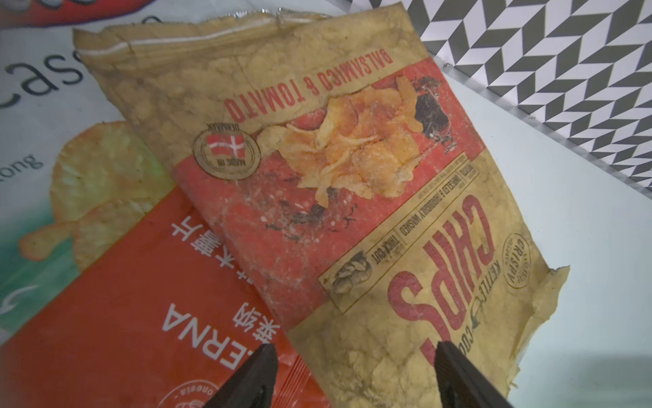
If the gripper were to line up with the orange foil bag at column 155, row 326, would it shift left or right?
left
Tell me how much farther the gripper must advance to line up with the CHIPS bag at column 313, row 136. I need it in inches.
3.2
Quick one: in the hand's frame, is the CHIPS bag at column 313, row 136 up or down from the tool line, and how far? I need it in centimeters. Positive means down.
-6.4
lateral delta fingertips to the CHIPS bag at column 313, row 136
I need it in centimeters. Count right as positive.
-1.5
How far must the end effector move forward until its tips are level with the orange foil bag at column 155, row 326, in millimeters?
12
